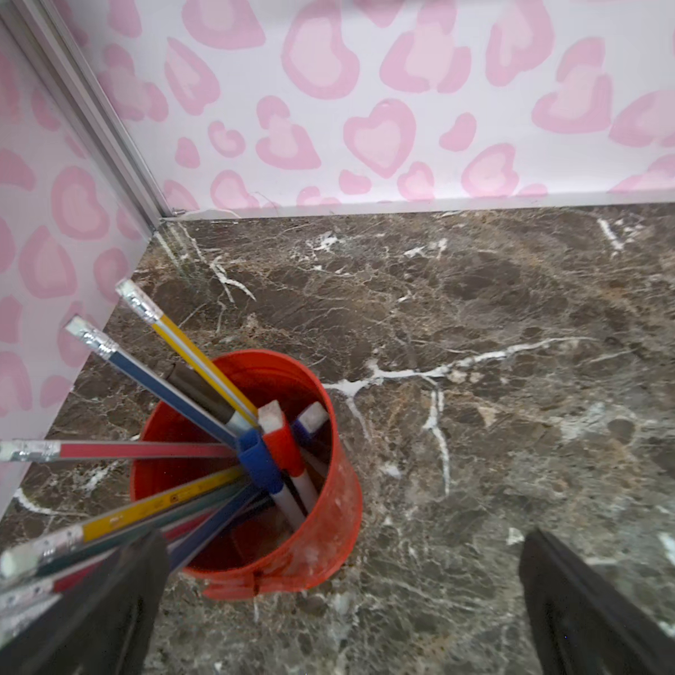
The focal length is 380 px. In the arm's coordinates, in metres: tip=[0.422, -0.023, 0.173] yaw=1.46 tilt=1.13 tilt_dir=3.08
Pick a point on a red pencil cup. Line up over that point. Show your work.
Red pencil cup: at (315, 526)
Going straight down, the gripper lands at: (368, 604)
Gap right in the picture ≈ -0.016 m
Gap up in the picture ≈ 0.017 m
Picture right, in the arm's axes = (cos(yaw), sin(yaw)) = (cos(1.46), sin(1.46)) = (0.111, 0.994)
Picture up, in the arm's axes = (-sin(yaw), cos(yaw)) = (-0.994, 0.111)
Move = gap right · picture right + gap up · picture up = -0.016 · (0.111, 0.994) + 0.017 · (-0.994, 0.111) = (-0.019, -0.014) m
New position = tip + move = (0.422, -0.023) + (-0.019, -0.014) = (0.403, -0.037) m
Length of the move = √((-0.019)² + (-0.014)²) = 0.024 m
Lined up already (within 0.02 m)? 0.024 ≥ 0.02, so no
